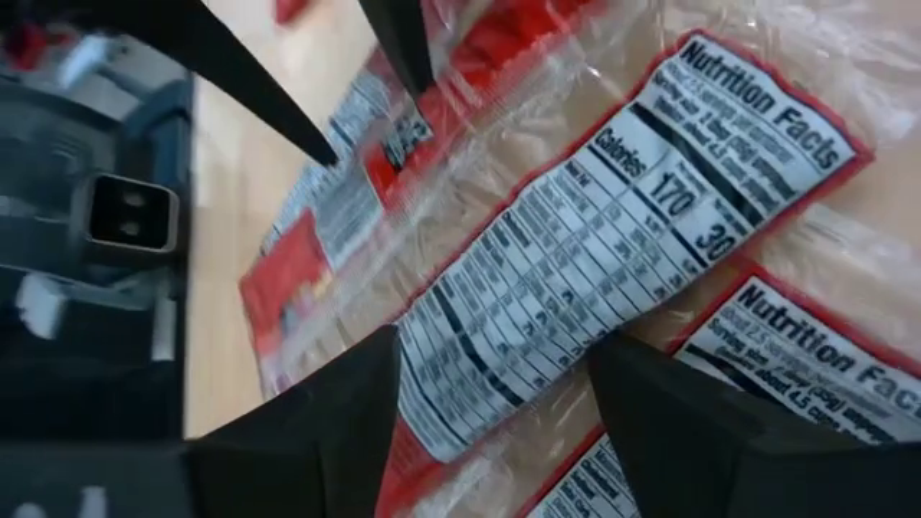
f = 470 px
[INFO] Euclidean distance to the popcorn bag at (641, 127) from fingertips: 2 in
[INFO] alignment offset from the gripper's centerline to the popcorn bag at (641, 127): 1 in right, then 2 in up
